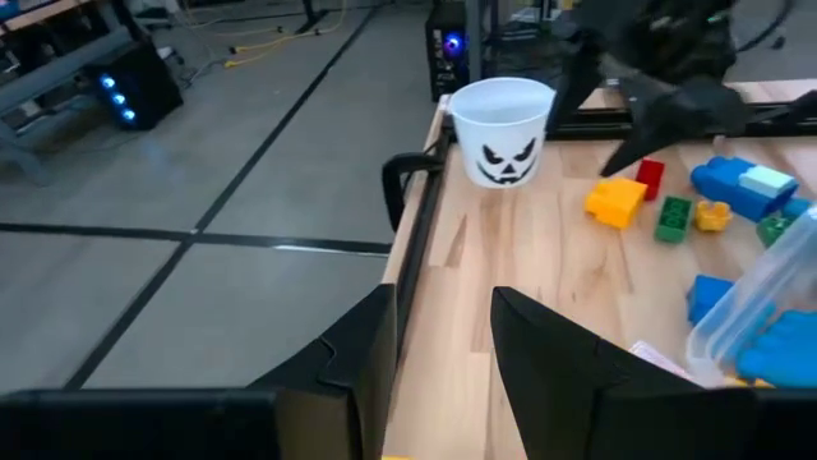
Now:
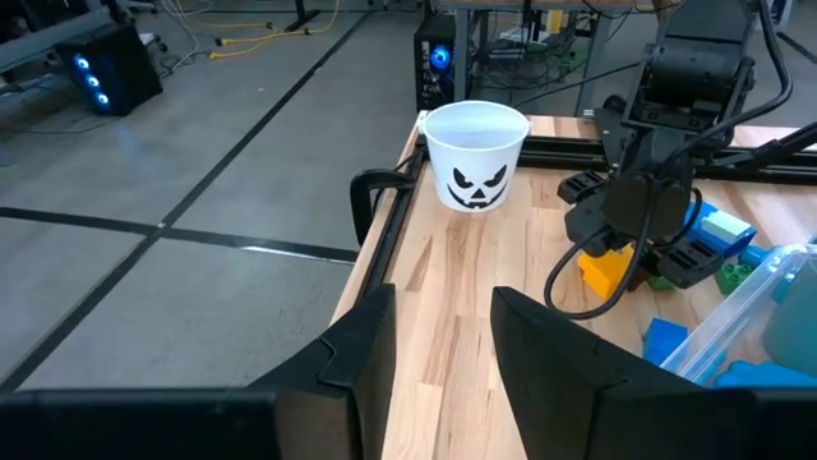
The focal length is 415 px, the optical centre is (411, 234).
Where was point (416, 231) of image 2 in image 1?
[450, 210]
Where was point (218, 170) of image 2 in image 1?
[243, 174]
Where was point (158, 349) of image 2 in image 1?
[202, 349]
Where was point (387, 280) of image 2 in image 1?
[425, 259]
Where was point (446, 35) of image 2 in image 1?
[457, 21]
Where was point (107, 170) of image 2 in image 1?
[139, 183]
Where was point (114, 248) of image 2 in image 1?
[151, 256]
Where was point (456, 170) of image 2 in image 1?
[485, 147]
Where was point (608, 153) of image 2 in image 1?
[635, 120]
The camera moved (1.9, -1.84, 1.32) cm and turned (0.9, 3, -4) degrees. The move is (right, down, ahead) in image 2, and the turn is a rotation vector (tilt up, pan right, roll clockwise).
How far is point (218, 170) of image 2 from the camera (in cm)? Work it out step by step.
In image 1: (243, 174)
Lens distortion: small
Without the rotation = (243, 174) rotated by (-0.9, -3, 4) degrees = (222, 167)
Shift in x = 222 − 218 = 4 px, too small to triangulate
Estimated depth ≈ 232.5 cm
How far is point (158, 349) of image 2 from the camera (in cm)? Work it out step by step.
In image 1: (202, 349)
Lens distortion: small
Without the rotation = (202, 349) rotated by (-0.9, -3, 4) degrees = (165, 343)
Shift in x = 165 − 158 = 7 px, too small to triangulate
Estimated depth ≈ 146.9 cm
